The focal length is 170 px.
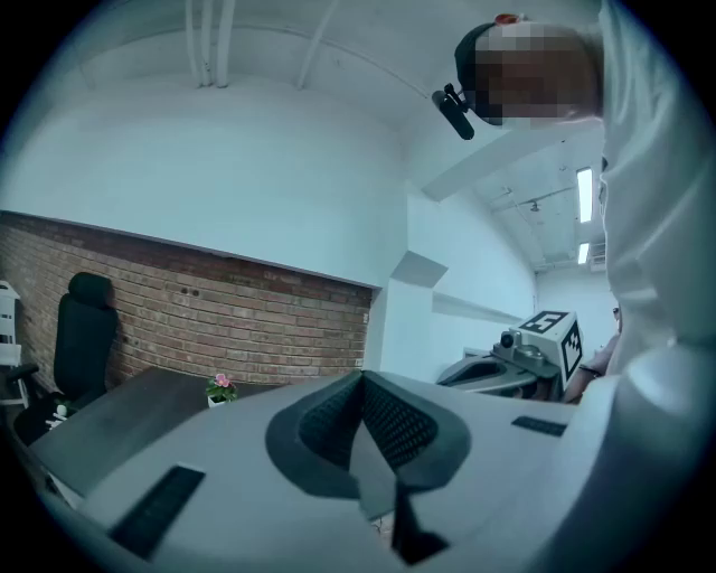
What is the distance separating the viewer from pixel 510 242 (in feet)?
8.39

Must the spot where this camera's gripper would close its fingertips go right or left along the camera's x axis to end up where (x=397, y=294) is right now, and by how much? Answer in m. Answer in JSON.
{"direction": "right", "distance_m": 0.240}

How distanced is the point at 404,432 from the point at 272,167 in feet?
3.99

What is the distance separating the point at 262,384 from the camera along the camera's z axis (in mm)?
804

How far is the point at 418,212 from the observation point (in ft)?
3.33

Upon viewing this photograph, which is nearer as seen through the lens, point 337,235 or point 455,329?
point 337,235

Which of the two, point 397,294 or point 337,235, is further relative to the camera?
point 397,294

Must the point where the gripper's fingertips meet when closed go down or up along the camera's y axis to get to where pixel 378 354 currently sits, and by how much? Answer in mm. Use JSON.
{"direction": "down", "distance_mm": 358}

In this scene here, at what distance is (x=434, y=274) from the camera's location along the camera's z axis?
1108 millimetres

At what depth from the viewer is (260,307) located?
0.86 metres

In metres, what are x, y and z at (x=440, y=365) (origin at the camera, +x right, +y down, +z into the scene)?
(0.765, 0.739, 1.413)

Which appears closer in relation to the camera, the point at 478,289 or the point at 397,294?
the point at 397,294

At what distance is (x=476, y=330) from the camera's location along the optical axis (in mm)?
1753

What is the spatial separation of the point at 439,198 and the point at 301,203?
0.99m

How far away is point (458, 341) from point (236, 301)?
1925mm

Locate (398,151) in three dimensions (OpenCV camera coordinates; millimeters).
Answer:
(387, -1306, 1352)

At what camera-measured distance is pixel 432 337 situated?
4.565 ft

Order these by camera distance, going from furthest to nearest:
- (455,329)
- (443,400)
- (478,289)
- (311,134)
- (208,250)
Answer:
1. (478,289)
2. (455,329)
3. (311,134)
4. (208,250)
5. (443,400)

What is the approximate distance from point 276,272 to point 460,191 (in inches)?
91.17

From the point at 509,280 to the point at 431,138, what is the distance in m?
2.57

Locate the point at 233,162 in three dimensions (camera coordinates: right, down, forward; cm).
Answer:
(-72.9, -72.3, 71.5)

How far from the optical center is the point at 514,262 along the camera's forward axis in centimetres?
252.1

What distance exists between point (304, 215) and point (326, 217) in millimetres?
126

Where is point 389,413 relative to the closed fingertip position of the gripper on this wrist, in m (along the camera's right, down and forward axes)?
(0.008, 0.013, -0.034)

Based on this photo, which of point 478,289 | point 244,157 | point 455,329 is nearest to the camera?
point 244,157

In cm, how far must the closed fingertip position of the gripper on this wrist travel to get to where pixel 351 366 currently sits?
107.6

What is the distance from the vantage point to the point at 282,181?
2.773 ft
